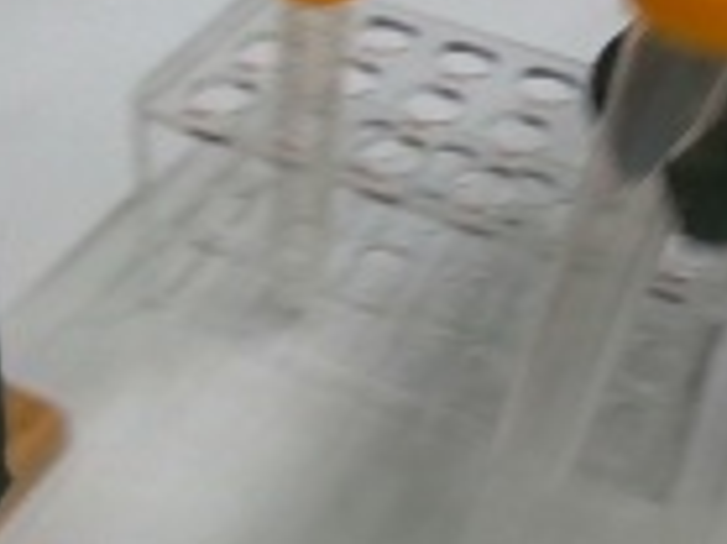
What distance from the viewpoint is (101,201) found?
1.193 feet

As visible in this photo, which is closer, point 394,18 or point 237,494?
point 237,494

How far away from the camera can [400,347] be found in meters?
0.323

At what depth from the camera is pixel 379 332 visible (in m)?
0.326

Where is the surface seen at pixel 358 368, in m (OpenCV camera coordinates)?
(-0.001, 0.026, 0.318)

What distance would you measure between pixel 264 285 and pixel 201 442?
0.169ft

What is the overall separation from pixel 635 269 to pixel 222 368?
0.519 feet

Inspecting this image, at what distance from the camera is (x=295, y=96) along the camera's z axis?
0.270 meters

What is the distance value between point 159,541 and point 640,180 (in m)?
0.158

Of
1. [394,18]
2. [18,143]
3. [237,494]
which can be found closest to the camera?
[237,494]

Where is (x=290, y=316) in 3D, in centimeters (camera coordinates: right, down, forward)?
(-2.0, 1.2, 33.0)

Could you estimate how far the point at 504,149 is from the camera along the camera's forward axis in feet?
0.936

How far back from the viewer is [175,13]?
44.8cm

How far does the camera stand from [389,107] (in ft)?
0.956

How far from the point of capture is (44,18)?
439 millimetres

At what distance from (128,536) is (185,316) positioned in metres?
0.073

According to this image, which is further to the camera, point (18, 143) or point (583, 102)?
point (18, 143)

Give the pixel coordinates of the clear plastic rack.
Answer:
[415,164]
